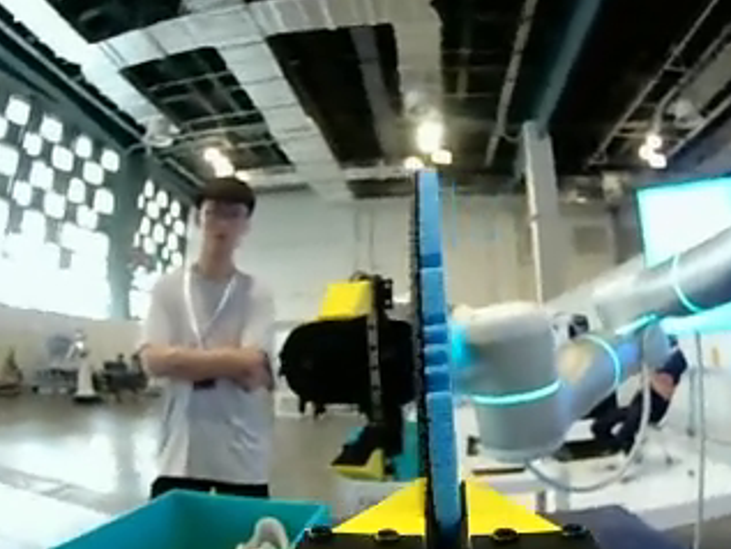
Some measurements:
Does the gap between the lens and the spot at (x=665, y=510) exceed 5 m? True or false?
False.

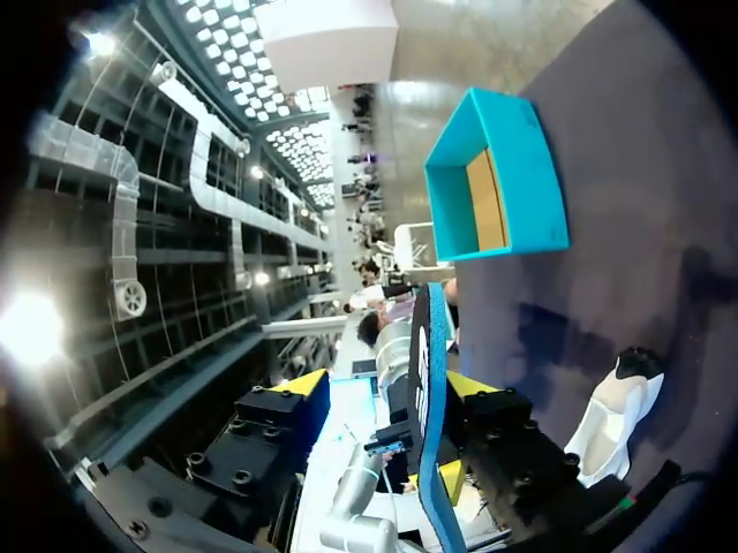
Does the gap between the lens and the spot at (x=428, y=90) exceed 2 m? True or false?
True.

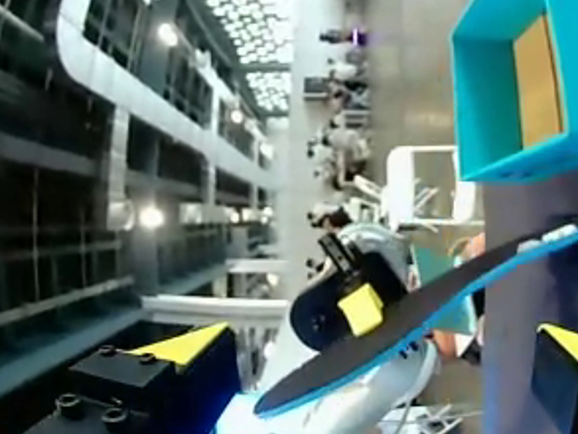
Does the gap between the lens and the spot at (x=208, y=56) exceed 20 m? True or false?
False.

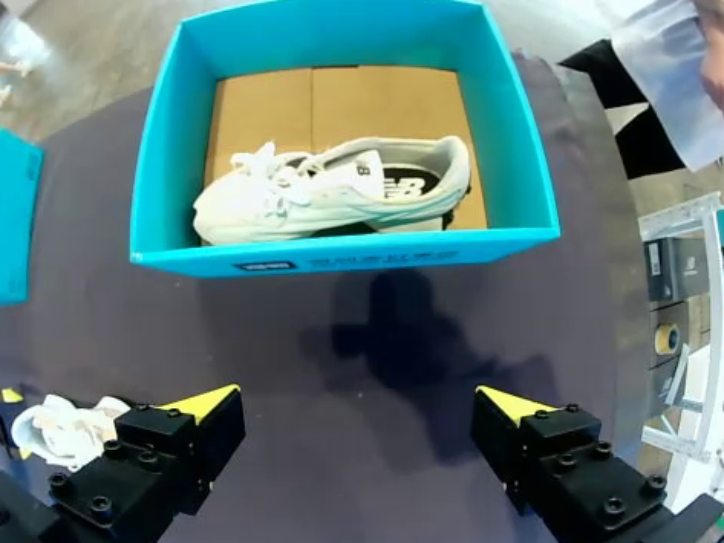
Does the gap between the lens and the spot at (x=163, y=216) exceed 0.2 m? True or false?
True.

